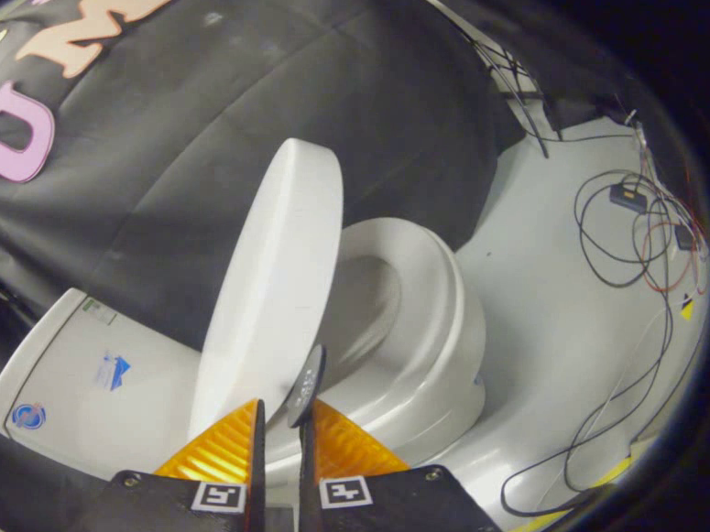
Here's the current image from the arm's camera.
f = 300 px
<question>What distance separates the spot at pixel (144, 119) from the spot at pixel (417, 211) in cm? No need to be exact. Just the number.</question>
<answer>70</answer>
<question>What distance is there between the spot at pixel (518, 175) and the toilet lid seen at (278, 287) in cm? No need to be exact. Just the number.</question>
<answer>95</answer>
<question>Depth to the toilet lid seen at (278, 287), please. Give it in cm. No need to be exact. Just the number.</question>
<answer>13</answer>
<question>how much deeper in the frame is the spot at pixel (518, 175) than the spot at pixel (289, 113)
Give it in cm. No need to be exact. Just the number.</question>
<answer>25</answer>
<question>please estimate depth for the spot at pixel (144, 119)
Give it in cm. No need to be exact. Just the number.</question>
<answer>46</answer>
